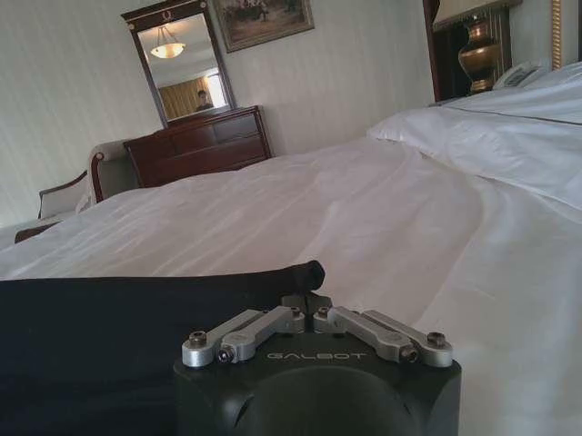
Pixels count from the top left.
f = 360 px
farther object (the point at <176, 192> | the point at <15, 163>)	the point at <15, 163>
spatial distance the point at <233, 46> to the point at <176, 192>	246 centimeters
the point at <512, 265> distance to camera	30 centimeters
